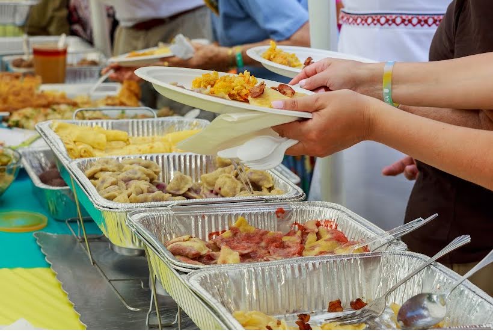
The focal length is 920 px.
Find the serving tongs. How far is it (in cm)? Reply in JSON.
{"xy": [392, 234], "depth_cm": 104.8}
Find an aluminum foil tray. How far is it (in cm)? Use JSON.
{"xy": [253, 213], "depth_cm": 115.5}
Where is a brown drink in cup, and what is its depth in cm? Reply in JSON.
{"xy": [50, 62], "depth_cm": 246.6}
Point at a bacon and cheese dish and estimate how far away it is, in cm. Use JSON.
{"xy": [262, 244], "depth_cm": 108.9}
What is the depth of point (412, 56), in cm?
157.3
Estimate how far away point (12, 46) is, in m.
3.21
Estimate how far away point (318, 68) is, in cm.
124.3
